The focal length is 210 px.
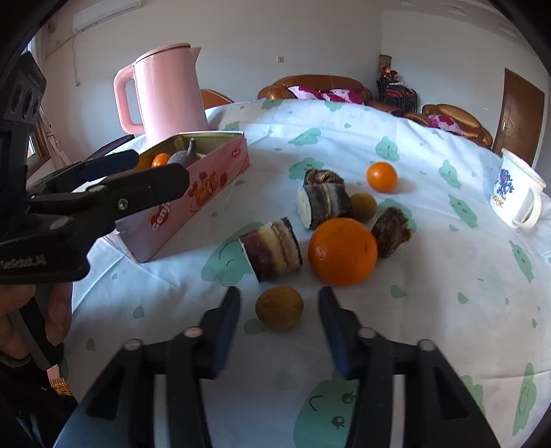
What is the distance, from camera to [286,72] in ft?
7.478

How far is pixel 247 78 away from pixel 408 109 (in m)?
2.837

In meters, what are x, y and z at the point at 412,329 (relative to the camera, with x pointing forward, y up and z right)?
(0.109, -0.060, 0.088)

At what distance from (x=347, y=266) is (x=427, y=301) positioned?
0.237 ft

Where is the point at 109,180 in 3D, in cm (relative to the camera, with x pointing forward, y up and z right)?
(6.5, 2.4, -7.0)

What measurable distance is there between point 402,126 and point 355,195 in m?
0.258

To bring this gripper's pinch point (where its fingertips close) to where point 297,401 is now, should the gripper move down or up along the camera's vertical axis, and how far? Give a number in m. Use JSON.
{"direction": "down", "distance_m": 0.051}

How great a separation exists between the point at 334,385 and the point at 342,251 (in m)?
0.079

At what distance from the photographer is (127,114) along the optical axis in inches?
12.29

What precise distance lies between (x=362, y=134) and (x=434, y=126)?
10.234 ft

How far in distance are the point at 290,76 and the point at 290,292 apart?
3.067m

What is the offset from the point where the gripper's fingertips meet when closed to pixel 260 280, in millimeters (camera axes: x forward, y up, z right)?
(2, 9, -12)

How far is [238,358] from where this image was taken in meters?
0.107

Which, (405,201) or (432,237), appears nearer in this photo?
(432,237)

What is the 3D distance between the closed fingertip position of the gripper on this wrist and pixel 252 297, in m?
0.021

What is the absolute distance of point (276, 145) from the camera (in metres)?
0.337

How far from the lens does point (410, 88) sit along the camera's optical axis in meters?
2.650

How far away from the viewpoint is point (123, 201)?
6.9cm

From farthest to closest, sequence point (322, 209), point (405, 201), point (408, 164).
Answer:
point (408, 164) → point (405, 201) → point (322, 209)

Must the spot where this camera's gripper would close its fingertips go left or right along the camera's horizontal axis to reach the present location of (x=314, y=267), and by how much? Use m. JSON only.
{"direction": "right", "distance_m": 0.022}

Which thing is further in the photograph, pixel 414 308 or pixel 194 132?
pixel 194 132

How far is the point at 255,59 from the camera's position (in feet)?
6.427

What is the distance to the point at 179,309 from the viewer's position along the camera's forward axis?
0.130 metres

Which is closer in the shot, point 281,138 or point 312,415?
point 312,415

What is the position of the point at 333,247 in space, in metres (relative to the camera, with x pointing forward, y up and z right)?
(0.125, -0.006, 0.034)

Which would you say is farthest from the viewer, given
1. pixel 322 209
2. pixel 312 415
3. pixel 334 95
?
pixel 334 95

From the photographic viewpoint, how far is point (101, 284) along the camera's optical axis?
144mm
